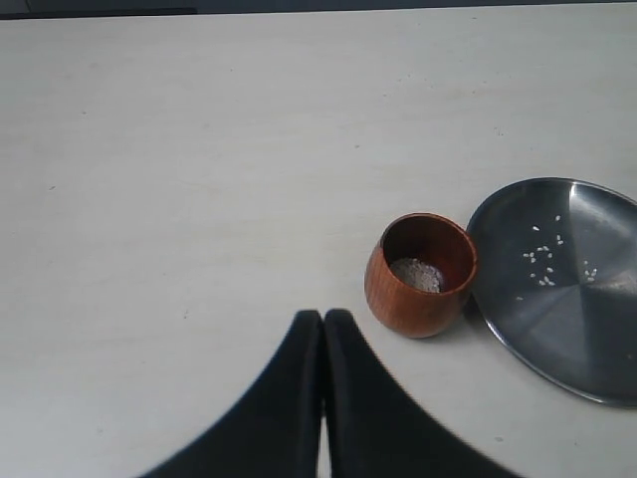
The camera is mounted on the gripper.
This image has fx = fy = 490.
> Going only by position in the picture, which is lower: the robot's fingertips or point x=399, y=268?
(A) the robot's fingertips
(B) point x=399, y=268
A
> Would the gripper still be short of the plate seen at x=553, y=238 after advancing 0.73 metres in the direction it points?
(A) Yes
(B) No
B
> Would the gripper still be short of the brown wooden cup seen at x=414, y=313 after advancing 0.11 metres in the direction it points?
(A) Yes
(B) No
A
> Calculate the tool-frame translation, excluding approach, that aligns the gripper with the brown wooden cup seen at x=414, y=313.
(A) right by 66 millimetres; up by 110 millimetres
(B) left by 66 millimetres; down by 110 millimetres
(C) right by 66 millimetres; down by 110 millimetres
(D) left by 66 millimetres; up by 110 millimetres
C
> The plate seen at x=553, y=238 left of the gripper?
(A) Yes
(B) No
B
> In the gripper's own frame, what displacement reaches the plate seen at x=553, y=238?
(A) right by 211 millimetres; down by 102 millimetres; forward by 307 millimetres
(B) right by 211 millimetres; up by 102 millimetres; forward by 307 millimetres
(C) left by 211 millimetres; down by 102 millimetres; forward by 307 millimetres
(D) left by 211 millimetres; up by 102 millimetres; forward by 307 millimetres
A
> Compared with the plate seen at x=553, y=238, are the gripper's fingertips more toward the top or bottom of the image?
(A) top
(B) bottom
B
